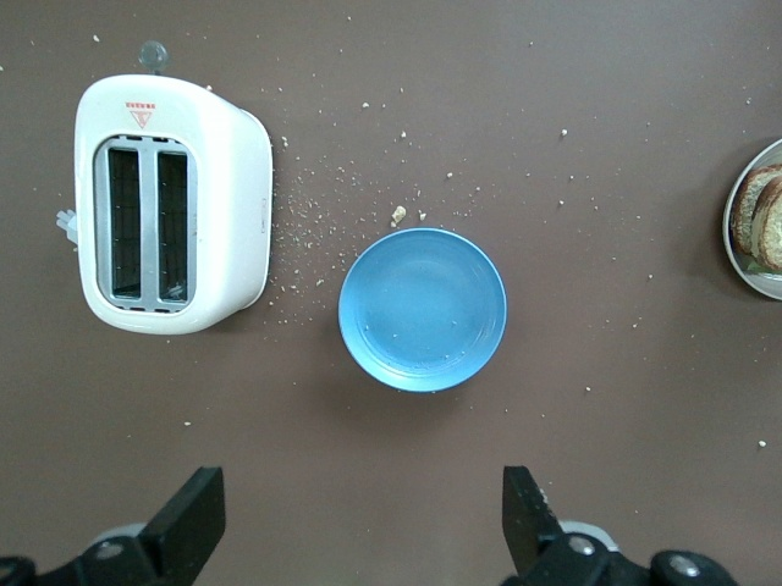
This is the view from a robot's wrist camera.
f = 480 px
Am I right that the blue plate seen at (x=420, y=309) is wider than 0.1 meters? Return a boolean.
True
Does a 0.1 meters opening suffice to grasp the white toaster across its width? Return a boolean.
False
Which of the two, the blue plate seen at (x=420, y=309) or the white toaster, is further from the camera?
The blue plate.
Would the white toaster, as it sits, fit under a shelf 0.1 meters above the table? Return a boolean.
False
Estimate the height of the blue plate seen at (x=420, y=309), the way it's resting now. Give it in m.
About 0.021 meters.
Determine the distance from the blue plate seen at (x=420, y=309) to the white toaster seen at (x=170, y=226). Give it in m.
About 0.289 meters.
